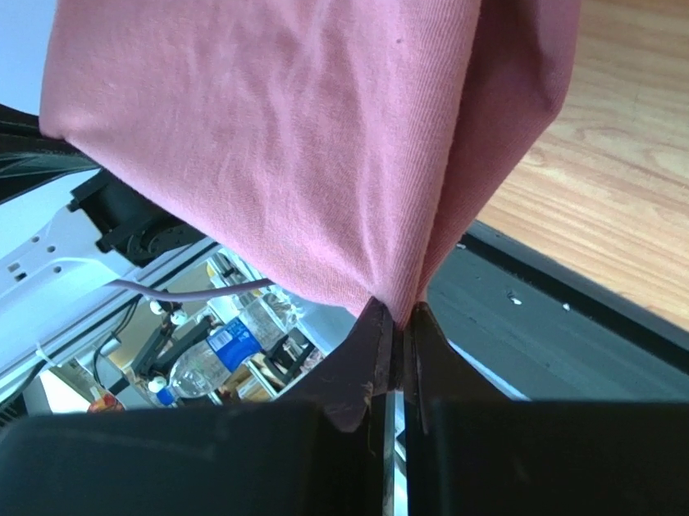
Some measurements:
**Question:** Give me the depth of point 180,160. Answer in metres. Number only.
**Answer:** 0.213

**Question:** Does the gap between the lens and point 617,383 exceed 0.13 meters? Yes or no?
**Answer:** Yes.

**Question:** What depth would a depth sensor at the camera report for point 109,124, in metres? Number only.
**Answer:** 0.230

